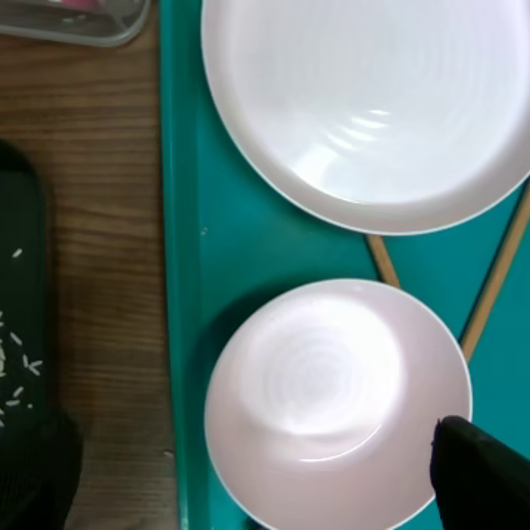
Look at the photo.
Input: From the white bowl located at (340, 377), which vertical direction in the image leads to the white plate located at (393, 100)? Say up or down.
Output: Up.
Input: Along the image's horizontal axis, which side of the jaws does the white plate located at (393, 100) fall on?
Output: Right.
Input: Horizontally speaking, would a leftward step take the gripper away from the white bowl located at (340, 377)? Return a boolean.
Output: True
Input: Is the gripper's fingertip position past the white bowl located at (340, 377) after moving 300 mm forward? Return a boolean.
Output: True
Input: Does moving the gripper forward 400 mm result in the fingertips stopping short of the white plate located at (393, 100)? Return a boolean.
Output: False
